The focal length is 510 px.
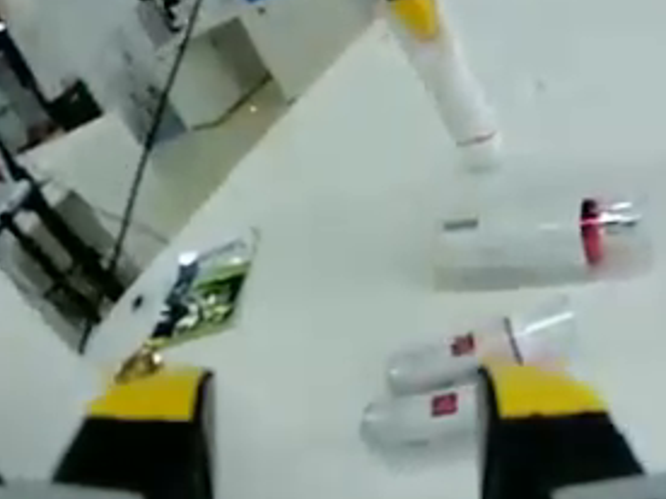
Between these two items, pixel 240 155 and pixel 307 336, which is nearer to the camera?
pixel 307 336

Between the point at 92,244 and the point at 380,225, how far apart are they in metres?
1.912

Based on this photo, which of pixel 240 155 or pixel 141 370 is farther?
pixel 240 155

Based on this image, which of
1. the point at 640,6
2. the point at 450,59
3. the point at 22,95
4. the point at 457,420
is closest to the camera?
the point at 457,420

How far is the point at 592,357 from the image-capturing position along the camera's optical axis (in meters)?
0.269

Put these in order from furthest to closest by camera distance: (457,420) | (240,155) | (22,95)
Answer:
(22,95) → (240,155) → (457,420)

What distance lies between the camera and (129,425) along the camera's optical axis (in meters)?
0.091

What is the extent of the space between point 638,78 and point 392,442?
0.425 metres

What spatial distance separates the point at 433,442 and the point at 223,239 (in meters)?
0.408

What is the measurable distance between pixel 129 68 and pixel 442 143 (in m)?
4.397

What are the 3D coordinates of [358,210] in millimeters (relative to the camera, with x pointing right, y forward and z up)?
(26, 525, 40)

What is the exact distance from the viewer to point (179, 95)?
3.701 metres

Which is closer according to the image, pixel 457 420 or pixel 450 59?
pixel 457 420

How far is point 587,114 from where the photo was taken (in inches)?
17.26

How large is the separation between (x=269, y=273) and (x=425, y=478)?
0.294m

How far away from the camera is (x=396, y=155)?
56.9 cm

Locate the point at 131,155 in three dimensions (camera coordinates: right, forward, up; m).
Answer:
(-0.881, 2.054, 0.382)

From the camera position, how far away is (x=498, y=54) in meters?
0.645

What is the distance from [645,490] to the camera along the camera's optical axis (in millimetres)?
61

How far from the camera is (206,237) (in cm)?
65.2

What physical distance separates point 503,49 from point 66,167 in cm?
177.7

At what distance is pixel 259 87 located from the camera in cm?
390.9

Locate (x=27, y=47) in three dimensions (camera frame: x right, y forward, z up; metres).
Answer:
(-2.988, 3.944, 1.799)
